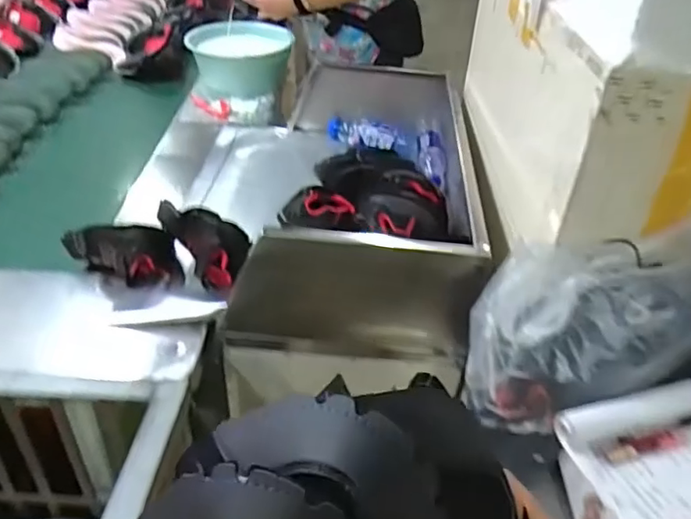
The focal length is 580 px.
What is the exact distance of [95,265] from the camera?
1.024 metres

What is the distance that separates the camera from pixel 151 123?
171.0 centimetres

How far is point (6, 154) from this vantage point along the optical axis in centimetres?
134.4

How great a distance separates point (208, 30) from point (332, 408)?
161.4 centimetres

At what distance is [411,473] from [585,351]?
43.2cm

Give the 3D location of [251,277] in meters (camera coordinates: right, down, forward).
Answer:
(-0.143, 0.027, 0.889)

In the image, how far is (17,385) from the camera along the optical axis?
0.807 metres

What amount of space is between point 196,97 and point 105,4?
0.866 meters

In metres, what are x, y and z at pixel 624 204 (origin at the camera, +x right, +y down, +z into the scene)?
(0.326, -0.064, 0.664)

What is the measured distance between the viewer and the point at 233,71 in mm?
1739

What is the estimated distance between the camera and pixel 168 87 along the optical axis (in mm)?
1818

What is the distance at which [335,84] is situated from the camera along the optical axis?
140.8 cm

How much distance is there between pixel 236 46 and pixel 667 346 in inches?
56.62

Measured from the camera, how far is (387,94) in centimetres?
140.2

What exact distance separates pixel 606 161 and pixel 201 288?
2.245 ft

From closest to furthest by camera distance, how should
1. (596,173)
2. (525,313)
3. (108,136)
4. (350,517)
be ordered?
(350,517), (596,173), (525,313), (108,136)

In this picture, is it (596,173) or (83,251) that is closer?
(596,173)

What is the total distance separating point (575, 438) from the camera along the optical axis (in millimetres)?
621

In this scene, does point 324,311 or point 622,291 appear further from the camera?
point 324,311

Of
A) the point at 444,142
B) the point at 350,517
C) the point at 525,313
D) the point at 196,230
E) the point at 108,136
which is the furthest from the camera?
the point at 108,136

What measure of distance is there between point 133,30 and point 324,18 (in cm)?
83.1

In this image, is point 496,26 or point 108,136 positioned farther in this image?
point 108,136

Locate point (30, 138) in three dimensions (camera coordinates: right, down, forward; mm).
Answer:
(-756, -290, 1432)
